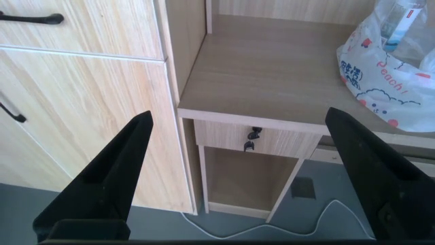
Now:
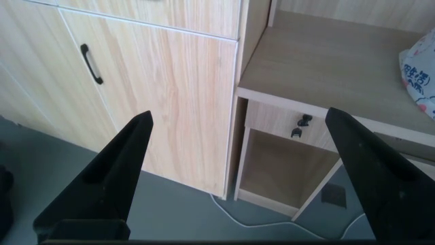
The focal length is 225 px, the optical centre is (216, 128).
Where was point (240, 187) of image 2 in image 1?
[209, 200]
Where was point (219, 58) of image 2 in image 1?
[150, 81]
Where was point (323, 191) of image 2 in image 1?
[292, 187]
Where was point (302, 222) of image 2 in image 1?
[276, 222]
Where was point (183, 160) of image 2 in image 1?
[142, 185]
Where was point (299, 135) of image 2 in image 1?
[252, 148]
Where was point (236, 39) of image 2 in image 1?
[163, 60]
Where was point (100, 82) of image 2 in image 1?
[23, 119]
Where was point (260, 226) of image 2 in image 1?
[236, 235]
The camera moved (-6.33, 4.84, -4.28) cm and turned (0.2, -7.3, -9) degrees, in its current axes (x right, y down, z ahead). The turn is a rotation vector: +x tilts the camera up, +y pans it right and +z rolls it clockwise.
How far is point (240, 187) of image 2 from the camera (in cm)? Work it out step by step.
In image 1: (209, 200)
Lens distortion: small
Without the rotation = (209, 200) rotated by (-0.2, 7.3, 9) degrees = (226, 201)
Disparity in x = 226 - 240 = -14 px
Pixels from centre = 226 - 216 = 10 px
Depth = (focal length · move right - pixels from centre · move ahead) / disparity = (225 · (-6.33) - 10 · (-4.28)) / (-14) = (-1424.25 - (-42.8)) / (-14) = -1381.45 / (-14) = 98.7 cm
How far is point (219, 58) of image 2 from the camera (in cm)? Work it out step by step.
In image 1: (150, 81)
Lens distortion: small
Without the rotation = (150, 81) rotated by (-0.2, 7.3, 9) degrees = (188, 76)
Disparity in x = 188 - 219 = -31 px
Pixels from centre = 188 - 216 = -28 px
Depth = (focal length · move right - pixels from centre · move ahead) / disparity = (225 · (-6.33) - (-28) · (-4.28)) / (-31) = (-1424.25 - 119.84) / (-31) = -1544.09 / (-31) = 49.8 cm
